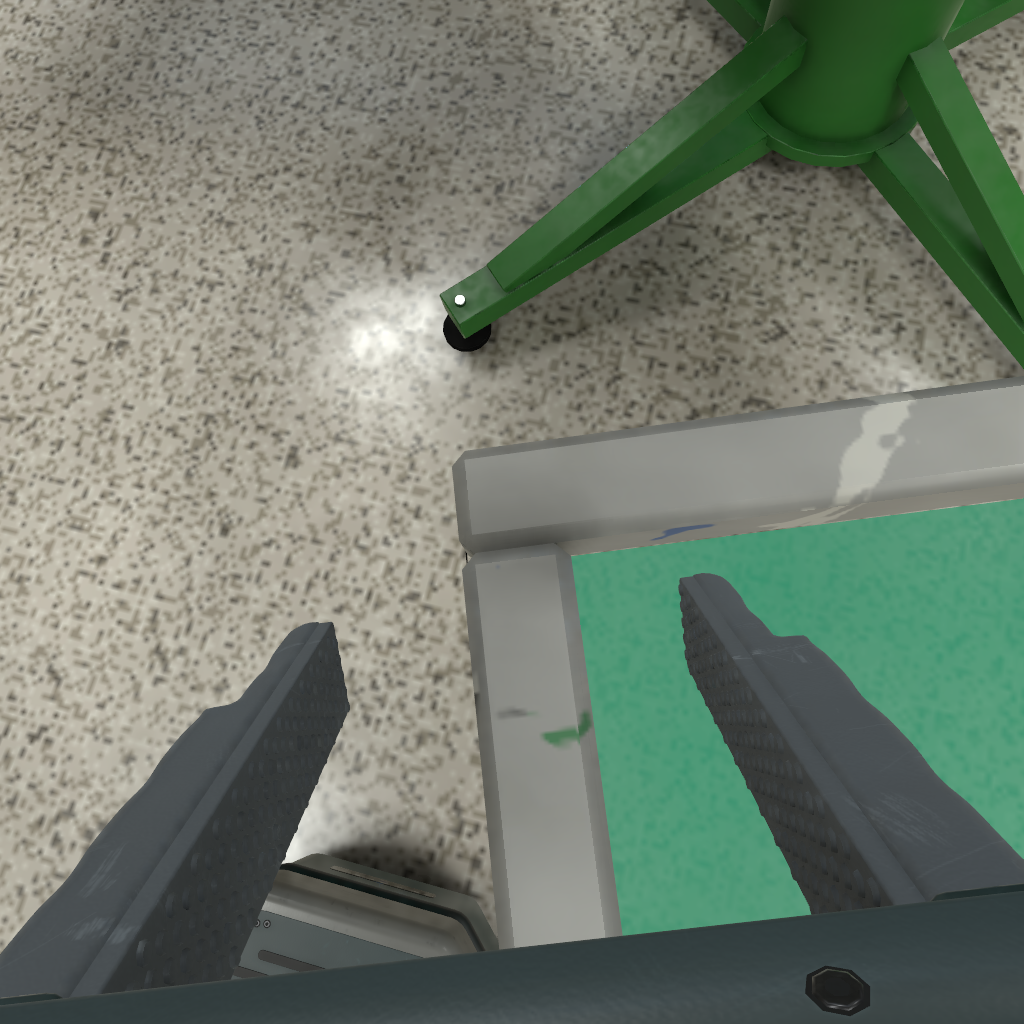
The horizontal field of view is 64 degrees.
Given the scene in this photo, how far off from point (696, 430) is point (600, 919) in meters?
0.152

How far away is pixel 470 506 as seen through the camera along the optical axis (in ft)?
0.889

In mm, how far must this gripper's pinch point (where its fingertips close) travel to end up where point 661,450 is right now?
97

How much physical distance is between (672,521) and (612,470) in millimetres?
26

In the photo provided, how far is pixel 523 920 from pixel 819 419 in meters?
0.180

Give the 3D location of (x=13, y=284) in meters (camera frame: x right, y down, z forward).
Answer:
(-0.880, -0.401, 1.455)

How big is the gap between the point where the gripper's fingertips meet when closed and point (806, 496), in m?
0.118

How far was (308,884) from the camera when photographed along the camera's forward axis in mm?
950

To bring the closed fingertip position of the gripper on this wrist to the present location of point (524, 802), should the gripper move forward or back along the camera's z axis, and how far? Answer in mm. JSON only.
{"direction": "forward", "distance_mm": 39}

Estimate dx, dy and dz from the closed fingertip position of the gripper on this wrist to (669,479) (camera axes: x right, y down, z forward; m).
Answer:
(0.051, -0.043, 0.062)

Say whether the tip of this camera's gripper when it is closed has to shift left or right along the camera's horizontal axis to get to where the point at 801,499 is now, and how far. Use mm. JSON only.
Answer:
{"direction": "right", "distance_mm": 93}

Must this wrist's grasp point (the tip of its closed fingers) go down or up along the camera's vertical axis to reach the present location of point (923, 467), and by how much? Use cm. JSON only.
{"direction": "up", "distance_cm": 4.7}

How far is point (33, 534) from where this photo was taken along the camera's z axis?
1.326m

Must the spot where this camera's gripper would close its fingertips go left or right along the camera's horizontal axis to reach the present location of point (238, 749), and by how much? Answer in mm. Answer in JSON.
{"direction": "left", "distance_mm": 47}

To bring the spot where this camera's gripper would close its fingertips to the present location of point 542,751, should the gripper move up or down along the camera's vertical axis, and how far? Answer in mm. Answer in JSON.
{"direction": "down", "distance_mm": 39}

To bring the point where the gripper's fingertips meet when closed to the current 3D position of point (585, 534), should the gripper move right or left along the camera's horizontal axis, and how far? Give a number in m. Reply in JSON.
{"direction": "right", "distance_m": 0.024}

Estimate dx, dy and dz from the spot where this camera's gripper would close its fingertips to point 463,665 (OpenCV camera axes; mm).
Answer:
(-72, 194, 1015)

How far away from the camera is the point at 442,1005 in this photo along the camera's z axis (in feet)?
0.221

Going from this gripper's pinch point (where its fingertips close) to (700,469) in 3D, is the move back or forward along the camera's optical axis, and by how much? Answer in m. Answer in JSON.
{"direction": "forward", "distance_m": 0.062}

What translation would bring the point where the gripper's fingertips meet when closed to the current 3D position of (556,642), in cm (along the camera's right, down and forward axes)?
(1.4, 0.8, 5.1)
